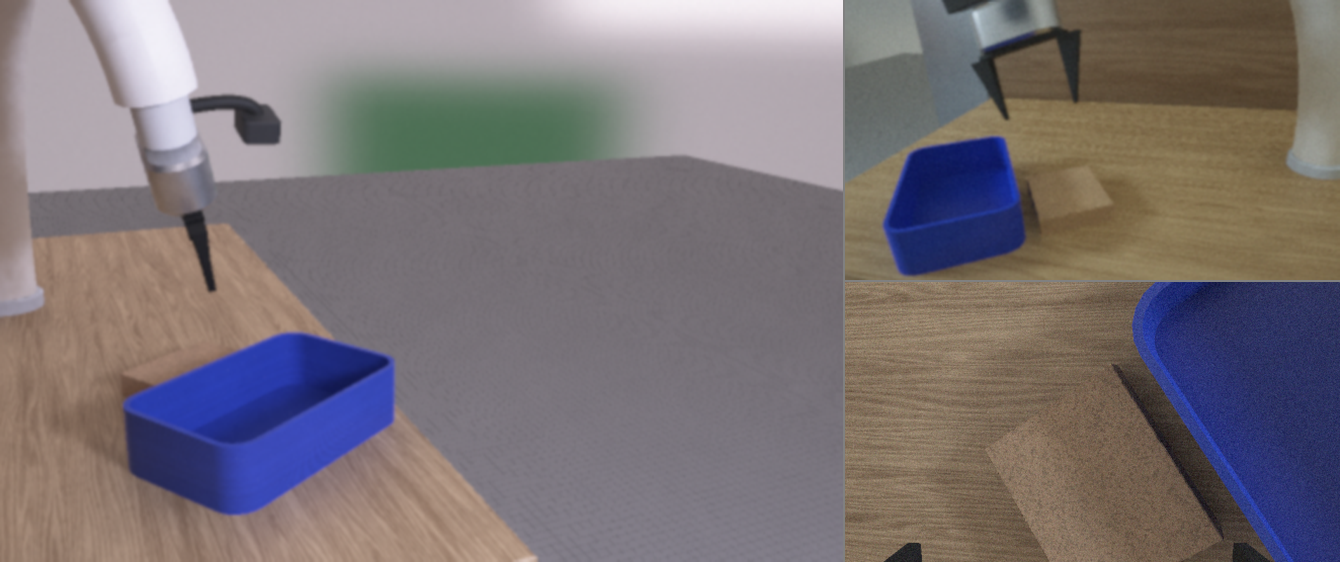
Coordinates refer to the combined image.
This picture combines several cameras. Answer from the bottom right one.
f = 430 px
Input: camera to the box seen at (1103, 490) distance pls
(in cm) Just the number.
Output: 26.6
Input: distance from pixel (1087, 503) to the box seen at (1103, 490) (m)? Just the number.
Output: 0.014
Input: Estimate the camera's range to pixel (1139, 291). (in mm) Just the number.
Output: 279
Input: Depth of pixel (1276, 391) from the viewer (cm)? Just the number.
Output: 26.1
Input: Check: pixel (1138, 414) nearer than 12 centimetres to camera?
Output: Nope.
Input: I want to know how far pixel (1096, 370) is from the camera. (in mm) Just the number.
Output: 289
